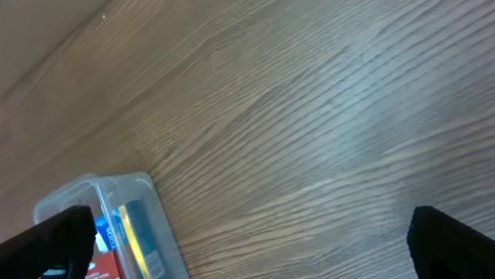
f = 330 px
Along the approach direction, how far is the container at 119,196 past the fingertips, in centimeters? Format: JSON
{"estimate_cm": 25}
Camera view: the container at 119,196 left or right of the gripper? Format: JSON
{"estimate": "left"}
